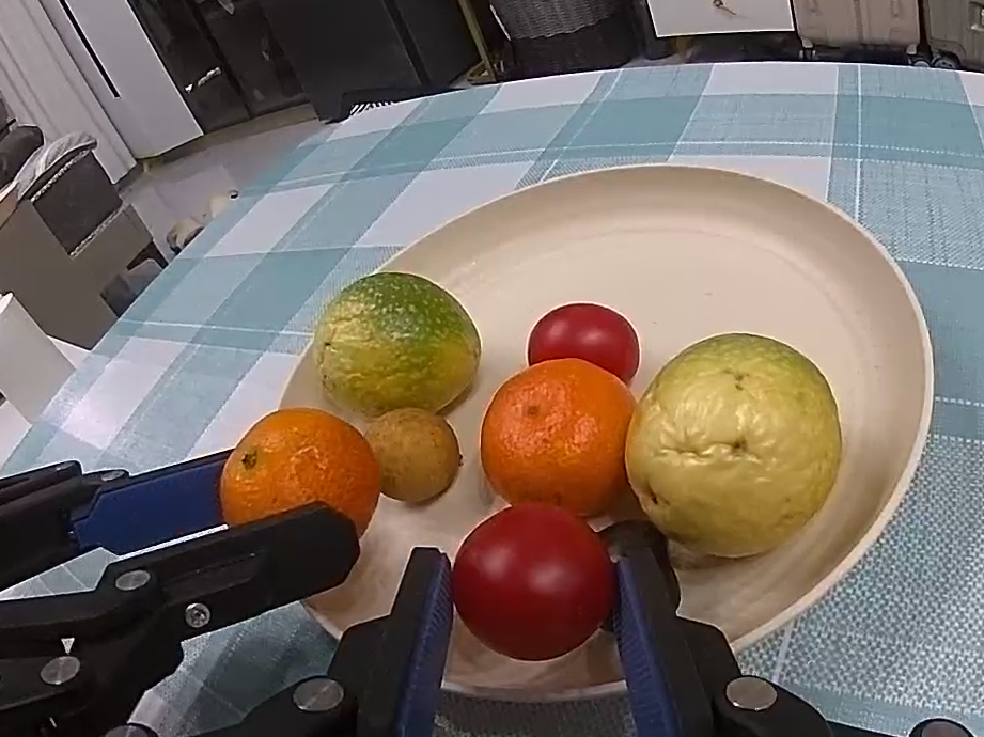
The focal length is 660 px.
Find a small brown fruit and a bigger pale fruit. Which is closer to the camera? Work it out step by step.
Small brown fruit: pixel (412, 455), depth ≈ 18.7 cm
Bigger pale fruit: pixel (733, 444), depth ≈ 12.9 cm
Depths: 12.9 < 18.7
Answer: bigger pale fruit
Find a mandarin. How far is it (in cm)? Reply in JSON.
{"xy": [557, 434], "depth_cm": 16.2}
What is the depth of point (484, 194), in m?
0.342
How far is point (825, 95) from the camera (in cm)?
31.2
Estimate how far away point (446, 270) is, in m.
0.272
